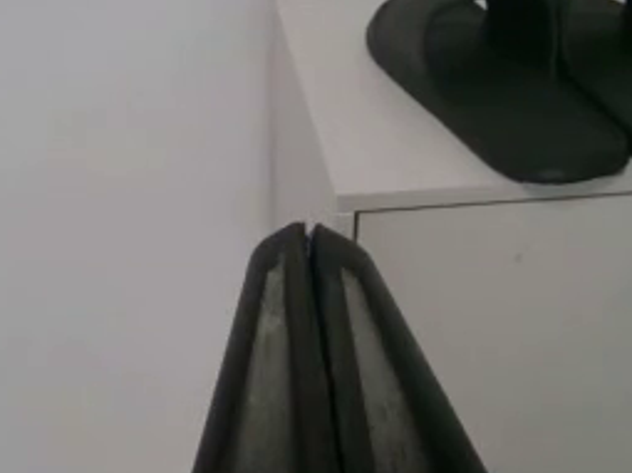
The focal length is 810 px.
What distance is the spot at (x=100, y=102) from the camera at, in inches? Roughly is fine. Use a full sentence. Along the camera's viewing axis, the spot at (x=100, y=102) is 20 inches out.
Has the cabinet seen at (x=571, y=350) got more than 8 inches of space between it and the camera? Yes.
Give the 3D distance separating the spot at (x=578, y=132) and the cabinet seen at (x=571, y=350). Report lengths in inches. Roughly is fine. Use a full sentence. The direct distance between the spot at (x=578, y=132) and the cabinet seen at (x=571, y=350) works out to 4 inches.
